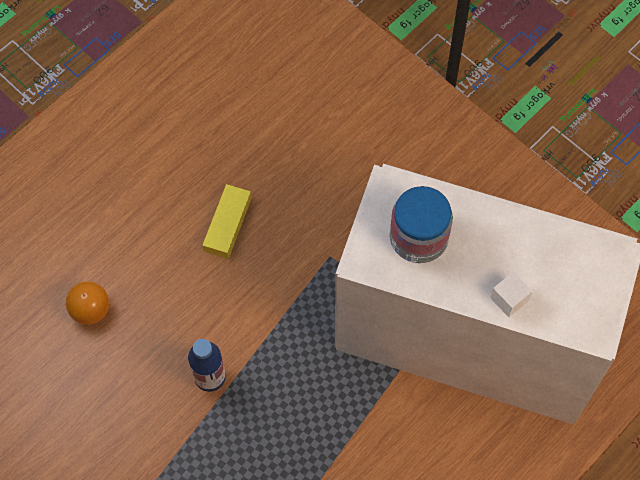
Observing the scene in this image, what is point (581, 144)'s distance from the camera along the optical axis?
3257mm

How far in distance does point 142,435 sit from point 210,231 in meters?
0.379

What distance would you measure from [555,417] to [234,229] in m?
0.645

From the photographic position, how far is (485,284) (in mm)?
2012

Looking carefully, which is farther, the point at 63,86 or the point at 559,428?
the point at 63,86

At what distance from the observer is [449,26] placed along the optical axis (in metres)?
3.391

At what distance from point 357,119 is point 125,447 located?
2.424 ft

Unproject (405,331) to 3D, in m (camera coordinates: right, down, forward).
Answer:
(0.135, 0.145, 2.136)

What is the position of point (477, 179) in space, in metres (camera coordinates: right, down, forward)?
(0.287, -0.110, 2.462)

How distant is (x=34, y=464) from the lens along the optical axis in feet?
7.405

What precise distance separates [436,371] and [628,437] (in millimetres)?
884

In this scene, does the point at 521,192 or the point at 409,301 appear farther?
the point at 521,192

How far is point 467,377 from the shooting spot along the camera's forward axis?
88.08 inches

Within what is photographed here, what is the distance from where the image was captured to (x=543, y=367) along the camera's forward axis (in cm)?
207.9

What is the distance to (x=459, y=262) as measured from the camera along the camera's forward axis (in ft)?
6.646

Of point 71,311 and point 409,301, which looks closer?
point 409,301

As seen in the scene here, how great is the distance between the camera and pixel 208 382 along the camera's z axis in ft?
7.404
